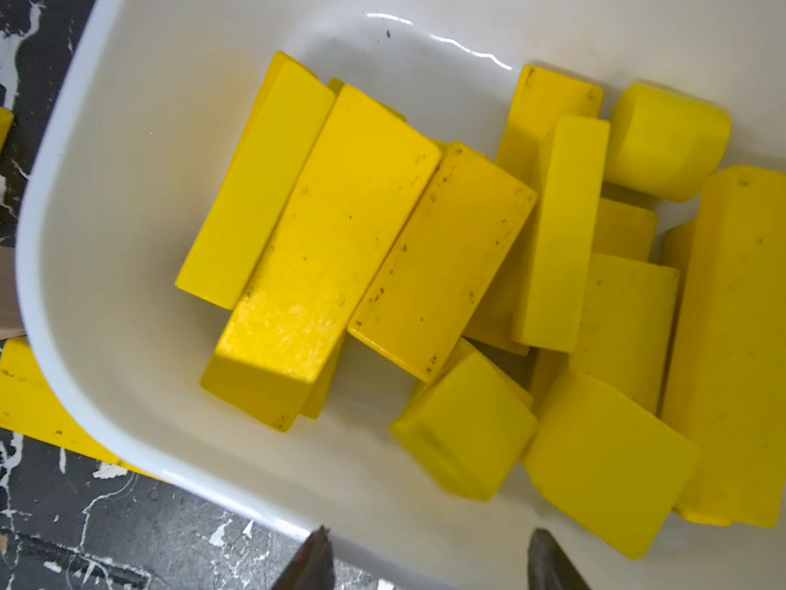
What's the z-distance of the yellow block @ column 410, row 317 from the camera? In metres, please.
0.118 metres

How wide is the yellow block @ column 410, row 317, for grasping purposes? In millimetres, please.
28 millimetres

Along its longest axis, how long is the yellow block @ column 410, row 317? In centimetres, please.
5.8 centimetres

